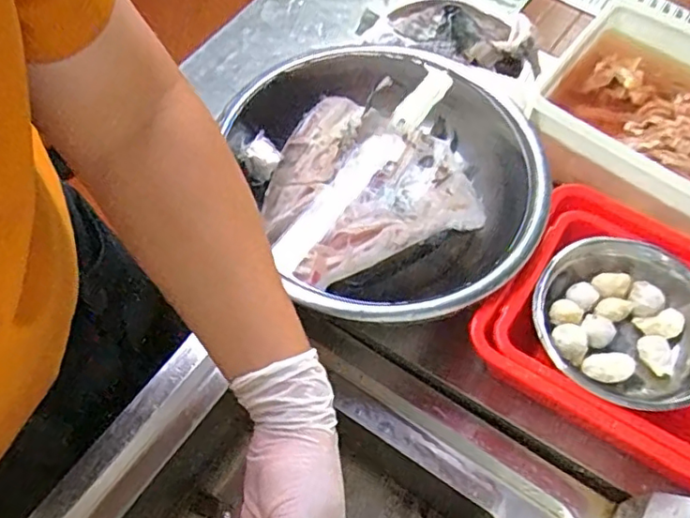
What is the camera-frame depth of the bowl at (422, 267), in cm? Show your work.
Edge pixels: (225, 138), (539, 140)
Actual size across the view ≈ 34.4 cm
Size in pixels = √((539 − 225)² + (140 − 138)²) = 314 px
Focal length ≈ 590 px
Depth = focal length × actual size / size in pixels = 590 × 34.4 / 314 = 64.6 cm
